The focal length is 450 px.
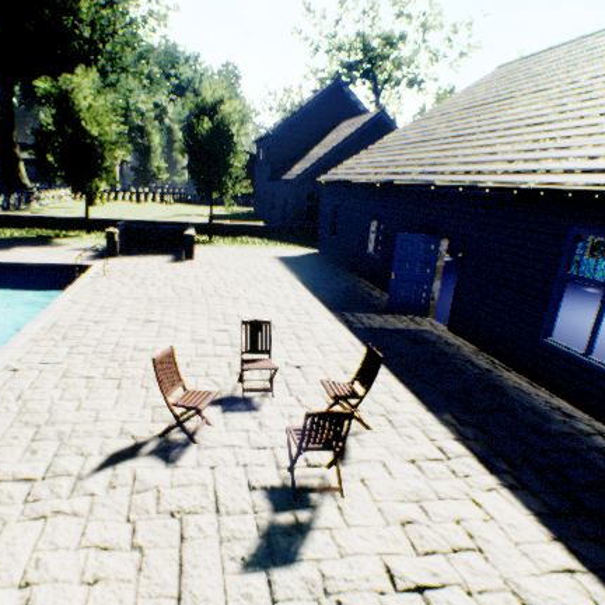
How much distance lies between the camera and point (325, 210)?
22595 mm

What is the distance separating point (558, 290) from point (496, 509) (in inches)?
189

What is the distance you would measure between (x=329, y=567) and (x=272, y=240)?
937 inches

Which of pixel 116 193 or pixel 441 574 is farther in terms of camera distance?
pixel 116 193

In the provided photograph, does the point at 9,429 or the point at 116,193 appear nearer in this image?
the point at 9,429

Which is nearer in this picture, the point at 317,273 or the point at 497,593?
the point at 497,593

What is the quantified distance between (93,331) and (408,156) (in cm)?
1177

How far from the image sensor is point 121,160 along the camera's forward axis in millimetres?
75127

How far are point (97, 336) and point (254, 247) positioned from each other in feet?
49.7

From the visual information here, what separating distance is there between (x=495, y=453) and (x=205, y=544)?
414 cm

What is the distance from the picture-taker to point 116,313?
35.9 ft

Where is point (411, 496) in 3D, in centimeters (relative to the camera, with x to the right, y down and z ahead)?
(124, 225, 508)

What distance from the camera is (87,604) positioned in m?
3.31

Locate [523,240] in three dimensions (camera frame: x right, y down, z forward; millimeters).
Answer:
(4262, -1168, 9265)

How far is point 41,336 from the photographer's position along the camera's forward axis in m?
8.95

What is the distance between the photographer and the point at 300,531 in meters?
4.35

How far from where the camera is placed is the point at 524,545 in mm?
4500

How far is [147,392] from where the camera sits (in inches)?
274

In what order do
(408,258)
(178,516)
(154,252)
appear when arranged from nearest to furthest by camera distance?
1. (178,516)
2. (408,258)
3. (154,252)

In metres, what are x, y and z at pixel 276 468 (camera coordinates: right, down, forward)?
(-0.33, 2.05, 5.34)

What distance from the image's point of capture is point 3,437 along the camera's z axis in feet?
17.8

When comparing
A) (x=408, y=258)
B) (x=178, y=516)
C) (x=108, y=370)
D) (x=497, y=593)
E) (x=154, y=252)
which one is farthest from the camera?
(x=154, y=252)

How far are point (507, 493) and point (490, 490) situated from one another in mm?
188
